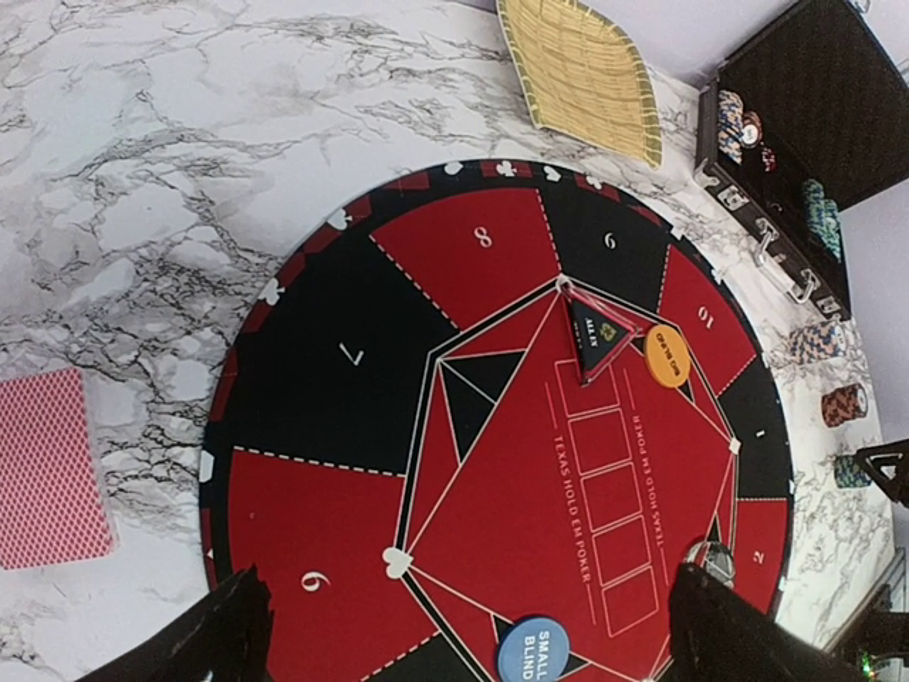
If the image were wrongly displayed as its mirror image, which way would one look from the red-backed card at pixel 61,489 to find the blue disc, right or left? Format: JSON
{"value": "left"}
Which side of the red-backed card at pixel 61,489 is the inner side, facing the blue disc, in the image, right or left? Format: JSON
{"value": "right"}
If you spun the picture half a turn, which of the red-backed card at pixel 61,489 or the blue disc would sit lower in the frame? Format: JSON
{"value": "the red-backed card"}
